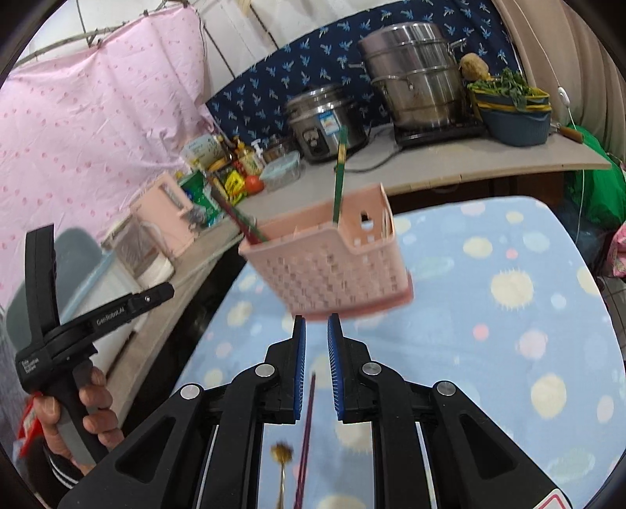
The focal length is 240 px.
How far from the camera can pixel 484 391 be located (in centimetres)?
16.7

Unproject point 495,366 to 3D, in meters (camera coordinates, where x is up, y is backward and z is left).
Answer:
(-0.104, -0.179, -0.183)

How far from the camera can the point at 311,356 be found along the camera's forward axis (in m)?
0.304

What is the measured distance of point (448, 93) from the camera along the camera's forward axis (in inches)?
17.87

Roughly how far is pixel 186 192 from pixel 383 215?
28.22 inches

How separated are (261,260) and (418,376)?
0.734ft

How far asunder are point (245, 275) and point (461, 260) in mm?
450

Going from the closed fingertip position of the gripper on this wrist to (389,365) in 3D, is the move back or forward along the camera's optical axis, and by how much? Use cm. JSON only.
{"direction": "forward", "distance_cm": 11.6}

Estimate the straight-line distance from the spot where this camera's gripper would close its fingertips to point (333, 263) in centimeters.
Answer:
14.6

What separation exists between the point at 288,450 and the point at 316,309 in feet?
0.627

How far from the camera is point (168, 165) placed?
840 millimetres

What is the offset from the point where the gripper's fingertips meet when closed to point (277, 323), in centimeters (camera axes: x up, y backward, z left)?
(-6.1, -25.4, 6.1)

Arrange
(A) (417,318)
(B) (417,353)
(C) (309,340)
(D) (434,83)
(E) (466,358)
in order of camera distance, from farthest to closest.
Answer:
1. (D) (434,83)
2. (C) (309,340)
3. (A) (417,318)
4. (B) (417,353)
5. (E) (466,358)

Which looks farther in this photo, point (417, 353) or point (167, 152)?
point (167, 152)

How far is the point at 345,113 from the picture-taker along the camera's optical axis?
2.255 ft

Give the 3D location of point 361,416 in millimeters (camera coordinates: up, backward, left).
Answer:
(-48, -65, -15)

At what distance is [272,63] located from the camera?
2.547 ft

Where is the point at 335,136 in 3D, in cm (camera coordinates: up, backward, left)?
(41.3, -71.4, -6.9)

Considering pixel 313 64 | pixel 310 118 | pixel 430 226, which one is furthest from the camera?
pixel 313 64

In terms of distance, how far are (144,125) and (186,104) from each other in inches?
9.23

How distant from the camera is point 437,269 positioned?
0.312 m

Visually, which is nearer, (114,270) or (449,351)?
(449,351)

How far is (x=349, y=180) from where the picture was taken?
0.597 metres

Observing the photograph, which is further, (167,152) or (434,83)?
(167,152)

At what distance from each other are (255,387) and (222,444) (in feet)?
0.080

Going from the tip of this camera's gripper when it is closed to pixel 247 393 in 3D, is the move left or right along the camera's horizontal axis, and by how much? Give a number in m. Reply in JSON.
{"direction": "left", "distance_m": 0.022}

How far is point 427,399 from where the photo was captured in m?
0.066
